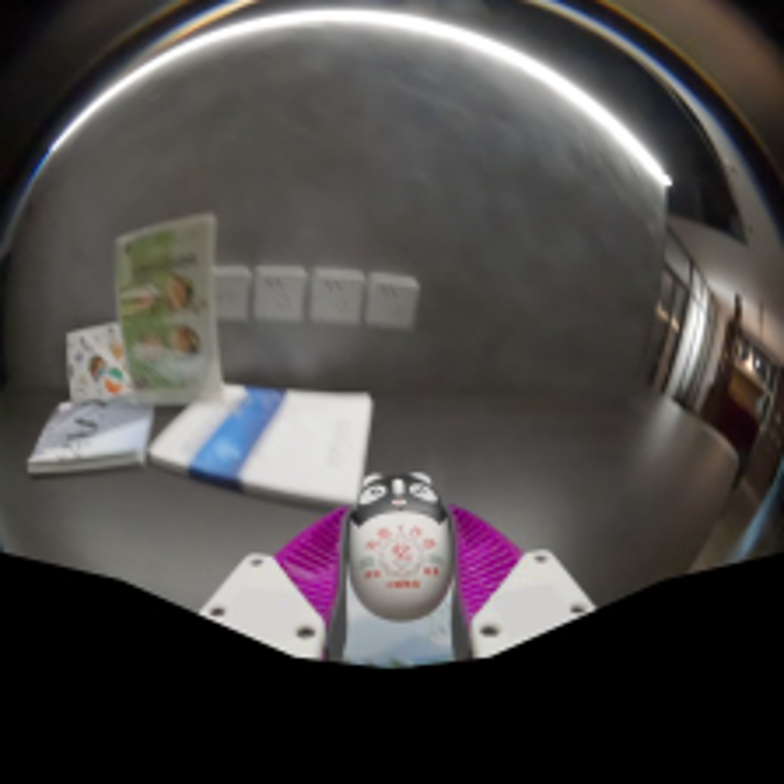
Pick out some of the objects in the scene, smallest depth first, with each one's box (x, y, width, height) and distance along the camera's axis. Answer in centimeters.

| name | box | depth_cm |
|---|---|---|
| white box with blue band | [150, 385, 221, 119] | 40.2 |
| white wall socket | [214, 266, 38, 56] | 46.6 |
| white wall socket | [256, 266, 52, 56] | 49.6 |
| white wall socket | [312, 270, 52, 56] | 52.4 |
| white wall socket | [364, 273, 56, 56] | 55.4 |

